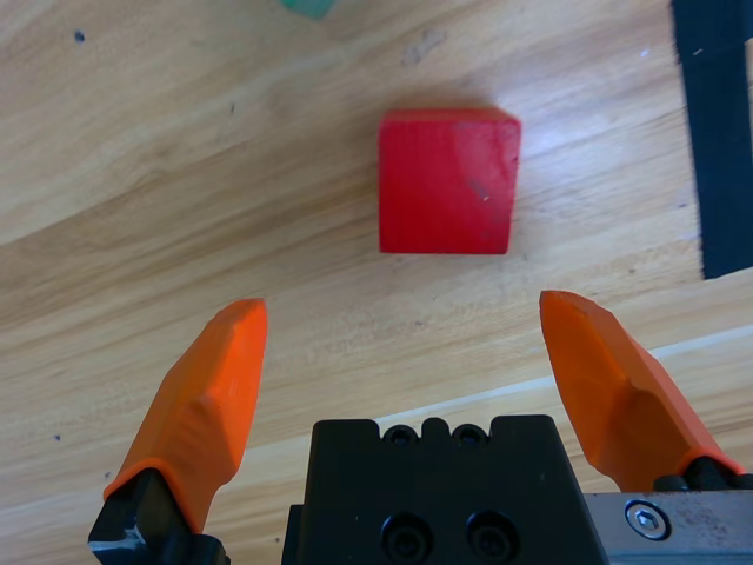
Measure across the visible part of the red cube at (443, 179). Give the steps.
True size ≈ 3.9 cm
Endpoints: (380, 179), (515, 181)
Size in the image = √((515 − 380)² + (181 − 179)²) = 135 px
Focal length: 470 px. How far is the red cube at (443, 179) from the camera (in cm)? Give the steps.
Distance from the camera = focal length × true size / size in the image = 470 × 3.9 / 135 = 13.6 cm
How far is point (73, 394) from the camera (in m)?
0.237
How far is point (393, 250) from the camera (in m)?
0.146
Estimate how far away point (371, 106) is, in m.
0.165
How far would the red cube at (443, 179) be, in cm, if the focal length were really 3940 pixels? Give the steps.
Distance from the camera = focal length × true size / size in the image = 3940 × 3.9 / 135 = 113.8 cm
